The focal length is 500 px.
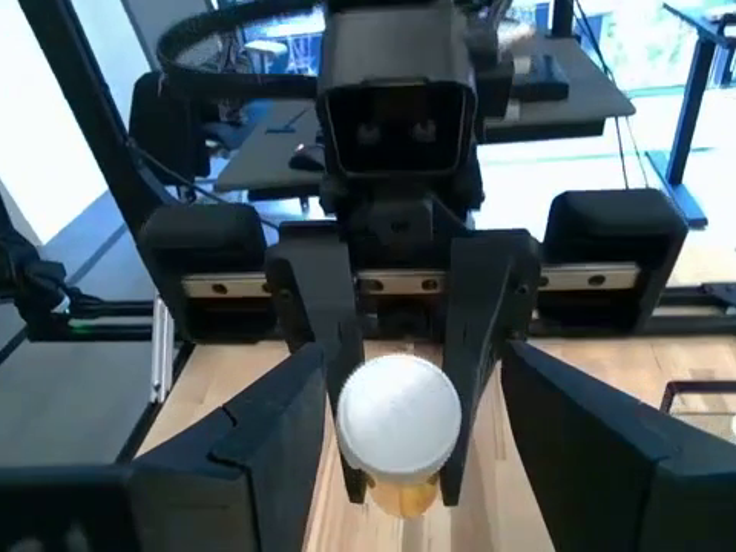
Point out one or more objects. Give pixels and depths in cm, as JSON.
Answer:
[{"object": "white cap", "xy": [397, 414], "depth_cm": 10.7}]

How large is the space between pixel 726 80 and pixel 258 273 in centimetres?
399.8

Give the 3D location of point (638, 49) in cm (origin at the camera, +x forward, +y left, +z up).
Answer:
(309.8, -170.9, 143.0)

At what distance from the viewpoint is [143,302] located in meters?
0.76

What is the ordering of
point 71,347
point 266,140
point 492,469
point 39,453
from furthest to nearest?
point 71,347, point 39,453, point 266,140, point 492,469

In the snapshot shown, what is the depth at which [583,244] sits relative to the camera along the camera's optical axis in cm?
17.6

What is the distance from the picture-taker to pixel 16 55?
2.46 m

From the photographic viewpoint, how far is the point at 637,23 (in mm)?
3007

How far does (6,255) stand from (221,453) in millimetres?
752

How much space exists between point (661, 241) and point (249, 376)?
0.55 metres

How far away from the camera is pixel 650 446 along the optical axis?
0.06 meters

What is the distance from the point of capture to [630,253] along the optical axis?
0.580 feet

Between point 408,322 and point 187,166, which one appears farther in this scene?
point 187,166

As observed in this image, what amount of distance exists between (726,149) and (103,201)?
3.58 meters

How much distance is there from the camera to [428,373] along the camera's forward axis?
11.1 cm

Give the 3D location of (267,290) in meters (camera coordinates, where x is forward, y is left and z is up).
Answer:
(0.186, 0.037, -0.005)

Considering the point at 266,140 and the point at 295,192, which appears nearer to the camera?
the point at 295,192

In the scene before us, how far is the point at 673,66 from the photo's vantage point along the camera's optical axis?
3.12 metres
